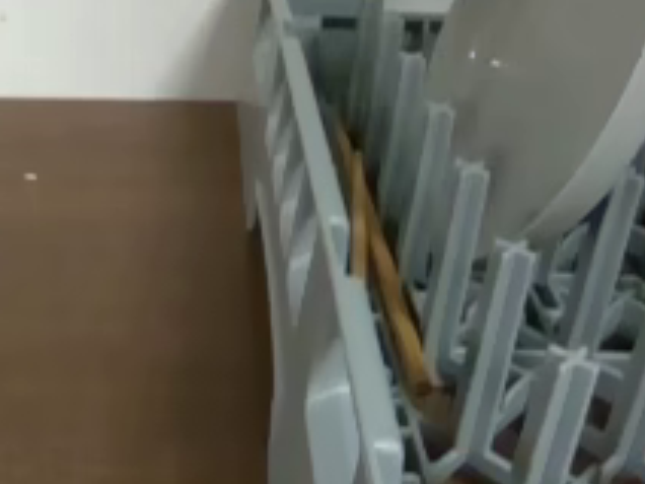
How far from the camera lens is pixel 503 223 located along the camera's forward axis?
1.238 feet

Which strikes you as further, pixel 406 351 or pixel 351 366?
pixel 406 351

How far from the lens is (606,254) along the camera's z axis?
40.5cm

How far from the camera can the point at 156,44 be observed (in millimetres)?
593

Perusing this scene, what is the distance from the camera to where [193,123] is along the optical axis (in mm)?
592

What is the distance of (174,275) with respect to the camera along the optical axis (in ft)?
1.473

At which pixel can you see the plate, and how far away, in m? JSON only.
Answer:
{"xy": [567, 19], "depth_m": 0.410}

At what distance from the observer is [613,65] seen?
0.353 meters

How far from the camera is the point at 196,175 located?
53.4 centimetres

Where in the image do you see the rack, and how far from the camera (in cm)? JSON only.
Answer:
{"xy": [324, 433], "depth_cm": 25.5}

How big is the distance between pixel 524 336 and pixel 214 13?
0.945ft

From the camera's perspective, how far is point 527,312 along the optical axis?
16.74 inches

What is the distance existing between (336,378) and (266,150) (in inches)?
8.46

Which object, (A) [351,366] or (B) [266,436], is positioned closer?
(A) [351,366]

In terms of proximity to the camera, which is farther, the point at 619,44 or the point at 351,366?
the point at 619,44

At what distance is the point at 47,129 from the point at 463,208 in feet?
0.980

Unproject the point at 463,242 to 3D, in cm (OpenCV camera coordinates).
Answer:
(4.9, 0.0, 36.8)

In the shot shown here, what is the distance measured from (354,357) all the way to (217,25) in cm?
39.7

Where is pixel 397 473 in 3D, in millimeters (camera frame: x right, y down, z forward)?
(14, 48, 212)
